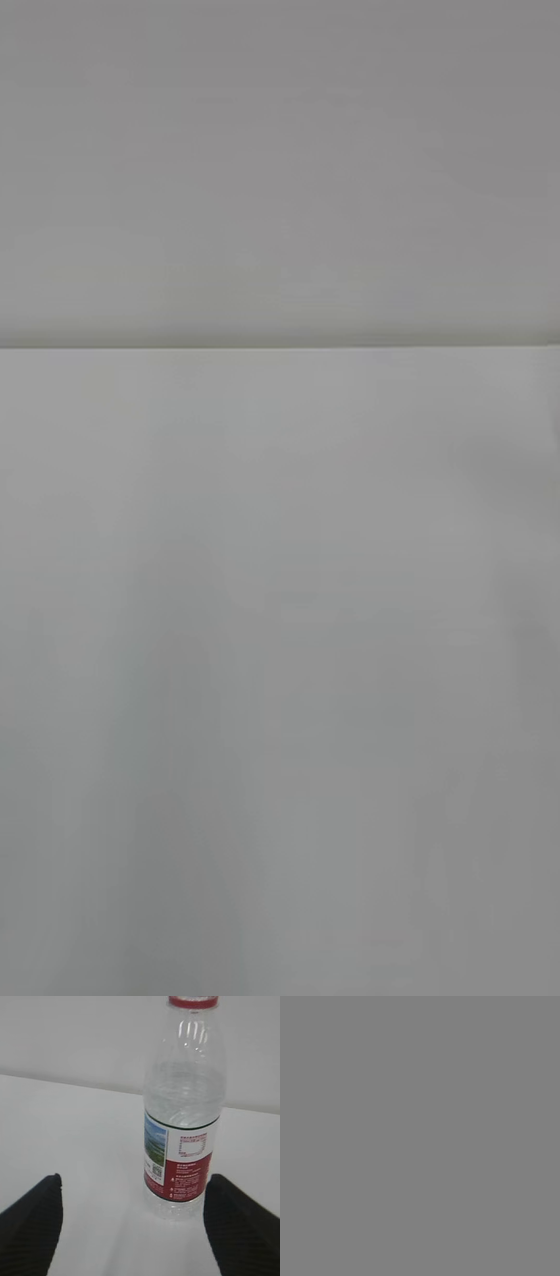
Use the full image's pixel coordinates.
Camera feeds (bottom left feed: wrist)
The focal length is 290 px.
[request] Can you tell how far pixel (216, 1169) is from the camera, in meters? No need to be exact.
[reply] approx. 0.35 m
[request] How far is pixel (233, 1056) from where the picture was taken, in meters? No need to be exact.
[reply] approx. 0.41 m
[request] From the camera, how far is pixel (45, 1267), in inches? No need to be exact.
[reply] approx. 4 in
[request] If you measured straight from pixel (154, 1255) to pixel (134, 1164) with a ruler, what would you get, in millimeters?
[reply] approx. 119 mm
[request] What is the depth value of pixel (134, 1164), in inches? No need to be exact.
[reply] approx. 14 in
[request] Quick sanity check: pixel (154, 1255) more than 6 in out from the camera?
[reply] yes
